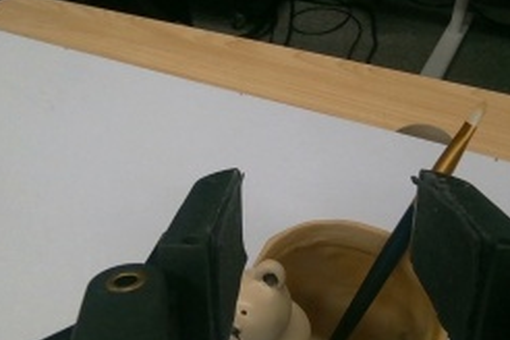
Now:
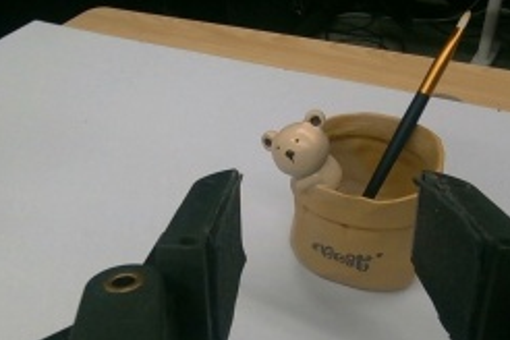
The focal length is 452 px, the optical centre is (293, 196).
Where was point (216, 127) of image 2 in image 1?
[155, 177]
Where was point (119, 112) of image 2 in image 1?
[35, 152]
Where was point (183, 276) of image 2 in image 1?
on the gripper
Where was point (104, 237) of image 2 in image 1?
out of view
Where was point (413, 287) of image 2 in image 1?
out of view
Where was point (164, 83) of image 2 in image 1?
[93, 110]
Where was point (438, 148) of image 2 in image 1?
hidden
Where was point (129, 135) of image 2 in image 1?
[47, 187]
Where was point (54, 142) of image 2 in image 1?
out of view
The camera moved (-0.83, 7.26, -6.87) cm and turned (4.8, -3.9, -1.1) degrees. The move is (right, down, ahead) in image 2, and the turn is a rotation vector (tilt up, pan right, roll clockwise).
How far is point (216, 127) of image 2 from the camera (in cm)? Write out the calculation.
Match in image 1: (155, 177)
Lens distortion: small
Corrected for the turn = (155, 177) rotated by (-4.8, 3.9, 1.1) degrees = (188, 213)
Shift in y = 213 − 127 = 86 px
Pixels from centre = 213 − 196 = 17 px
Depth = (focal length × move down − pixels from centre × move ahead) ÷ shift = (452 × 7.26 − 17 × (-6.87)) ÷ 86 = (3281.52 − (-116.79)) ÷ 86 = 3398.31 ÷ 86 = 39.5 cm
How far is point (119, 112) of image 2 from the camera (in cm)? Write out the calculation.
Match in image 1: (35, 152)
Lens distortion: small
Corrected for the turn = (35, 152) rotated by (-4.8, 3.9, 1.1) degrees = (76, 186)
Shift in y = 186 − 112 = 74 px
Pixels from centre = 186 − 196 = -10 px
Depth = (focal length × move down − pixels from centre × move ahead) ÷ shift = (452 × 7.26 − (-10) × (-6.87)) ÷ 74 = (3281.52 − 68.7) ÷ 74 = 3212.82 ÷ 74 = 43.4 cm
